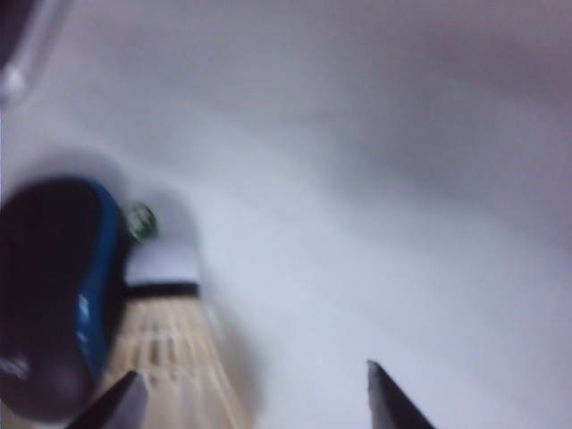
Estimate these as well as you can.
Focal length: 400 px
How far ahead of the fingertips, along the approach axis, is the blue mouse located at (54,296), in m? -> Around 0.045 m.
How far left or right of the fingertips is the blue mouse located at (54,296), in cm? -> Left 7.4 cm.
